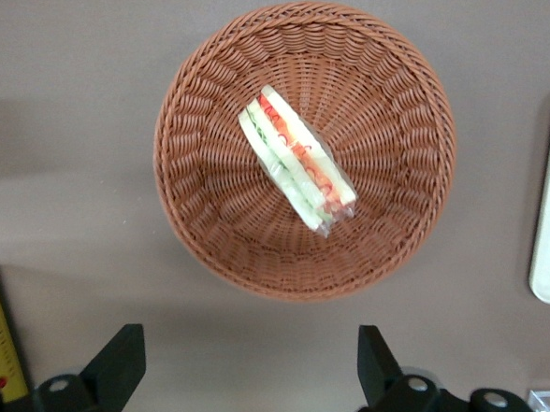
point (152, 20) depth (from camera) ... 36.9 cm
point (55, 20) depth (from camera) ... 37.1 cm
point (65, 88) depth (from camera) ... 39.0 cm
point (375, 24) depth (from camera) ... 31.1 cm
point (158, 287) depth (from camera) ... 45.8 cm
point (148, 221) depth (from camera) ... 43.2 cm
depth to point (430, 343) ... 47.4 cm
